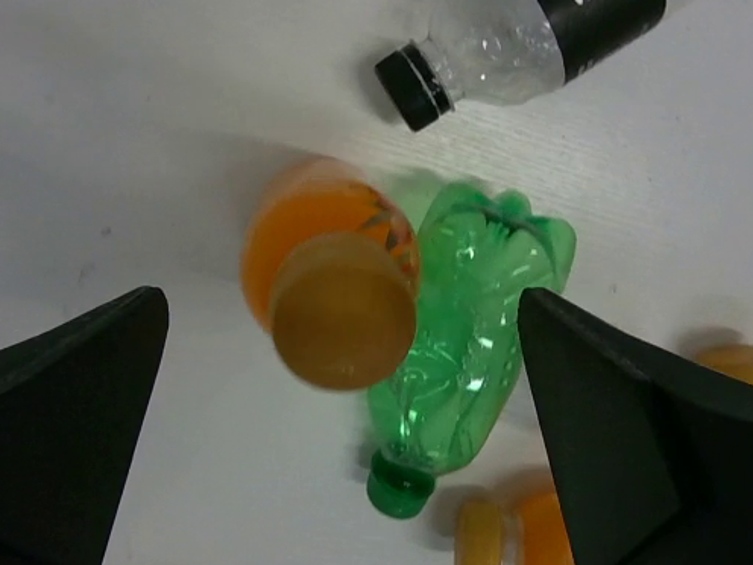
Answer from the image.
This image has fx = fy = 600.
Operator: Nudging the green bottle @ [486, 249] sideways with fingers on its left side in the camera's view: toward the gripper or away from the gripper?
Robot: away from the gripper
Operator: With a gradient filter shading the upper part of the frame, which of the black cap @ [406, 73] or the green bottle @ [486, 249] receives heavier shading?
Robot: the black cap
